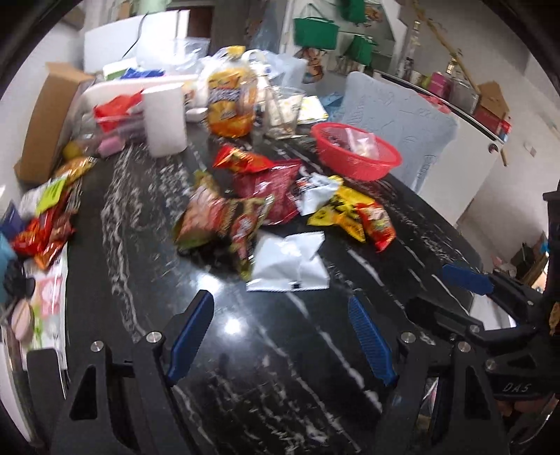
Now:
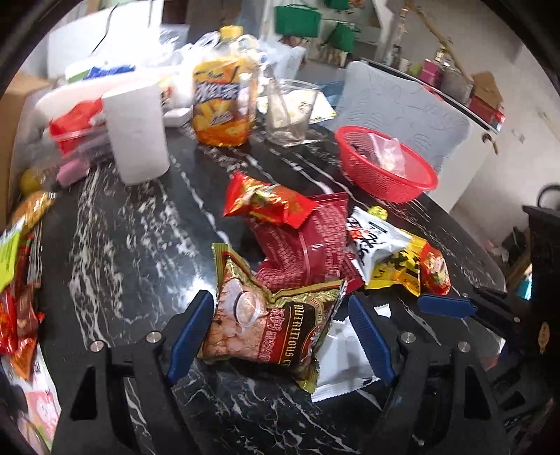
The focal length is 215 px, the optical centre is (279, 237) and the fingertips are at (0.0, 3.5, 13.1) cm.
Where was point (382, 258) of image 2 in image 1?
[323, 202]
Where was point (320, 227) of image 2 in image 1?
[274, 175]
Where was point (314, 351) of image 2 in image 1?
[248, 241]
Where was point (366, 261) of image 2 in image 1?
[304, 198]
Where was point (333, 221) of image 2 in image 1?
[284, 173]
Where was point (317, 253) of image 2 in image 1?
[265, 187]
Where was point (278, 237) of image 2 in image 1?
[245, 182]
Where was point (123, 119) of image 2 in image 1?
[153, 110]
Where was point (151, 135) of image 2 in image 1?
[174, 124]
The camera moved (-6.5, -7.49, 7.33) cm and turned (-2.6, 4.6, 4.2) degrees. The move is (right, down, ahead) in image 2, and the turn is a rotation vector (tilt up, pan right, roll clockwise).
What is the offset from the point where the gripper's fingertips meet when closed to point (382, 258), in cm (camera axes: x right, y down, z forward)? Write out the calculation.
Match in image 1: (323, 202)
Lens distortion: too large to triangulate
Estimated depth ≈ 17.5 cm
Right of the camera ≈ 9.2 cm
Down from the camera ≈ 1.9 cm
From the fingertips = (right, down, depth) - fingertips = (9.2, 1.9, 17.5) - (0.0, 3.5, 13.1) = (9.2, -1.6, 4.4) cm
Between the fingers? no
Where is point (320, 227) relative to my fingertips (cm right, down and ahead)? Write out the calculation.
Match in image 1: (274, 175)
Lens distortion: small
Corrected for the turn = (274, 175) rotated by (2.6, -4.6, -4.2) degrees = (251, 165)
Parallax in x = 251 - 320 = -69 px
Pixels from centre = 251 - 279 = -28 px
Depth = (focal length · move right - pixels from centre · move ahead) / parallax = (215 · (-6.5) - (-28) · 7.33) / (-69) = (-1397.5 - (-205.24)) / (-69) = -1192.26 / (-69) = 17.3 cm
Right of the camera = (x - centre x) · depth / focal length = (320 - 279) · 17.3 / 215 = 3.3 cm
Down from the camera = (y - centre y) · depth / focal length = (227 - 237) · 17.3 / 215 = -0.8 cm
From the fingertips = (right, down, depth) - fingertips = (3.3, -0.8, 17.3) - (0.0, 3.5, 13.1) = (3.3, -4.3, 4.2) cm
Between the fingers? no
